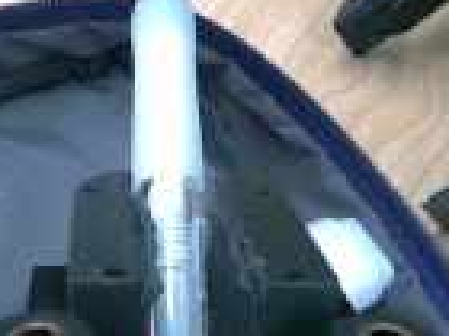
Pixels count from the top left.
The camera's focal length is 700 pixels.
Pixel (x=306, y=312) sits 8.4 cm from the camera.
A straight line from pixel (x=309, y=104) to pixel (x=306, y=312) would be 12.4 cm long.
A straight line from pixel (x=5, y=100) to pixel (x=91, y=314) would be 15.3 cm long.
A string stretched from pixel (x=309, y=148) to pixel (x=258, y=88) would measure 2.3 cm.
